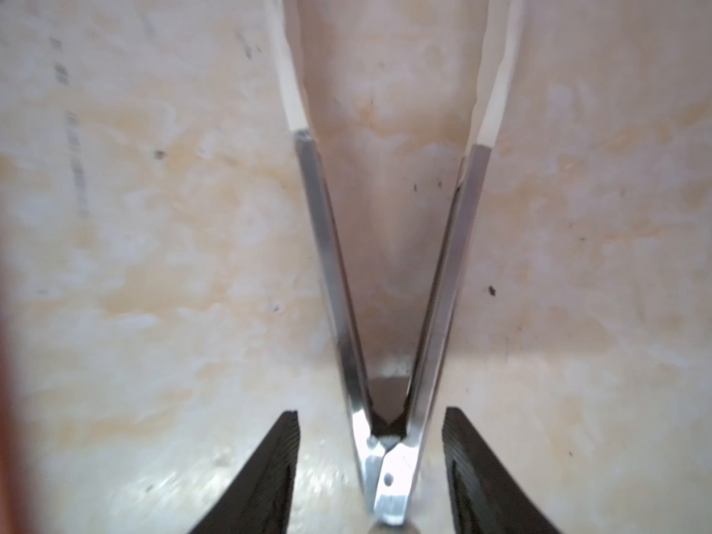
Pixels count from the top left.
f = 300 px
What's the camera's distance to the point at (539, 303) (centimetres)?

13.0 centimetres

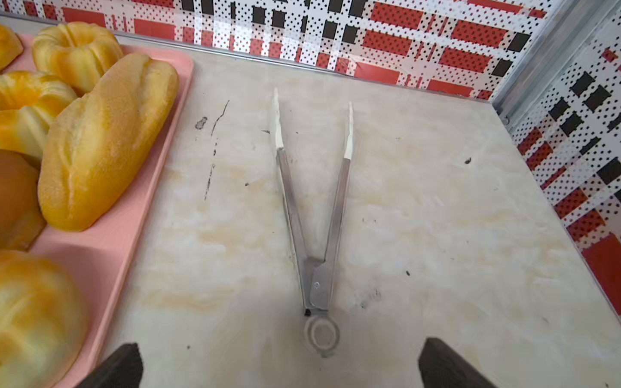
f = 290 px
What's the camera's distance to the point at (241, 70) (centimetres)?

38.5 centimetres

